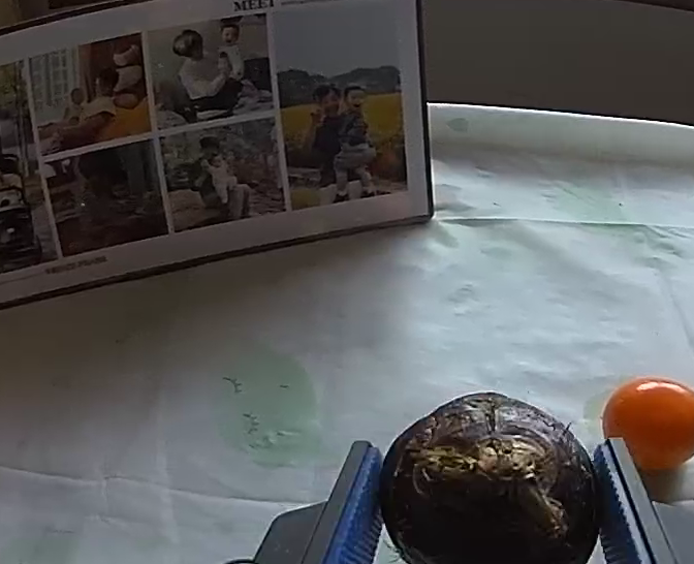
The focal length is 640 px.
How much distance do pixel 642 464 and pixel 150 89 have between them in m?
0.286

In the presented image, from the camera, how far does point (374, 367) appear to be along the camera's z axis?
0.277 meters

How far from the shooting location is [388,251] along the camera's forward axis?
342 millimetres

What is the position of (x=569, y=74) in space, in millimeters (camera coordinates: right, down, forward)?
(249, -243, 677)

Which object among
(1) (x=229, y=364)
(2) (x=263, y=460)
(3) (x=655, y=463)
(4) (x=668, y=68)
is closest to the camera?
(3) (x=655, y=463)

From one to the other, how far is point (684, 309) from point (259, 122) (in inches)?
9.51

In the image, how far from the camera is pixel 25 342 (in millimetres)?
300

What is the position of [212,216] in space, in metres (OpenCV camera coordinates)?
(-0.073, -0.035, 0.336)

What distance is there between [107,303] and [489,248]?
20.8cm

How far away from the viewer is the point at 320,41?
31.9 cm

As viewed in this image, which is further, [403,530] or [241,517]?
[241,517]

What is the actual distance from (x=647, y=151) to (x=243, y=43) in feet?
0.936

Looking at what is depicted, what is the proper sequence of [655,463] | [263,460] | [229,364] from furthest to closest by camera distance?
[229,364] > [263,460] > [655,463]

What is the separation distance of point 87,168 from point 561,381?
0.844ft

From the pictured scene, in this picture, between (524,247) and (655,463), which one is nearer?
(655,463)

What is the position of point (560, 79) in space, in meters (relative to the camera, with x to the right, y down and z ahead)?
(0.239, -0.239, 0.682)

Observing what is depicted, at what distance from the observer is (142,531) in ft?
0.711

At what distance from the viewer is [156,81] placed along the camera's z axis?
1.005 ft

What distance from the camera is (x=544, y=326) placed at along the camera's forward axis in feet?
0.951

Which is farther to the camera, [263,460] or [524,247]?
[524,247]

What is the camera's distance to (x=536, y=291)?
0.310 meters

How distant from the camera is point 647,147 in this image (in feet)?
1.341

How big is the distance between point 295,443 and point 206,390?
5.1 cm
